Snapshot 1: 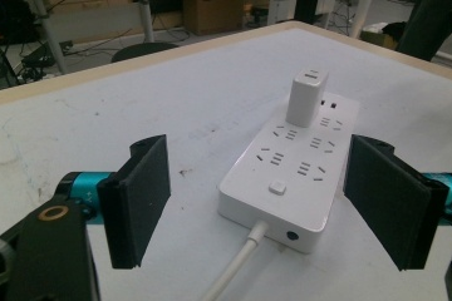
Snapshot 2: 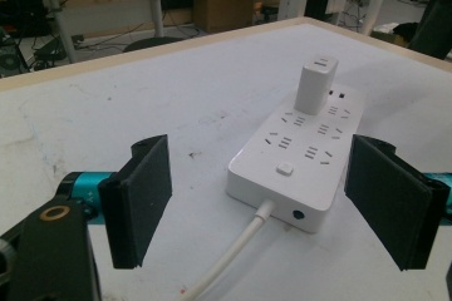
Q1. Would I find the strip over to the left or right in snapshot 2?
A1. Right.

